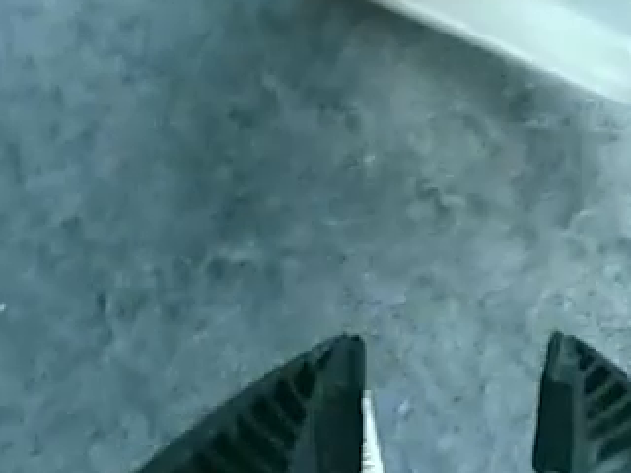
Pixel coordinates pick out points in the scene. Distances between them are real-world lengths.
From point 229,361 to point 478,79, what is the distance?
109 mm

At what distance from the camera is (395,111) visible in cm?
25.5

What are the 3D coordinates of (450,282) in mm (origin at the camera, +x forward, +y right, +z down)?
(242, 37, 13)

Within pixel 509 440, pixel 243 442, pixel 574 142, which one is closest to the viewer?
pixel 243 442

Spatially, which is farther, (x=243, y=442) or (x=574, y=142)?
(x=574, y=142)

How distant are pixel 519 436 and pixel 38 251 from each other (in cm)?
13.2

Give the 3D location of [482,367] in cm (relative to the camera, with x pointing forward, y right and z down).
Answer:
(23.7, 4.5, 3.5)

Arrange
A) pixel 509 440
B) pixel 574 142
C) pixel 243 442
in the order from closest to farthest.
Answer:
pixel 243 442
pixel 509 440
pixel 574 142

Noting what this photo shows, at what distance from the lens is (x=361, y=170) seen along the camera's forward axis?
24.9 cm

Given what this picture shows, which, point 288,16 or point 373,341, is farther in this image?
point 288,16

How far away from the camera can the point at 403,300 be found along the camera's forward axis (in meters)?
0.240

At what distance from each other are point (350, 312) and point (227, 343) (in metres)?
0.032

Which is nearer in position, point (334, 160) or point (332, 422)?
point (332, 422)

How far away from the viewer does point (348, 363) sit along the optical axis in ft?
0.378

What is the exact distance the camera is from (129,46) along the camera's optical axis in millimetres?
253

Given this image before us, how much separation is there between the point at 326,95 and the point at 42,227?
0.272ft

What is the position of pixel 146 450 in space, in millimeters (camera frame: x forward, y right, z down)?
(224, -40, 51)

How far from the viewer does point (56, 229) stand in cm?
23.7

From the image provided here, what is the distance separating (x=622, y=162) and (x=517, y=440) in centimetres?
8.9

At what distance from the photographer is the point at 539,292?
24.4 cm

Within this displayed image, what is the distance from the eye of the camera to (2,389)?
0.226 metres

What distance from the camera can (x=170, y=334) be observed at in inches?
9.15

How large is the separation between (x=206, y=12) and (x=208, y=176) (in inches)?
1.96
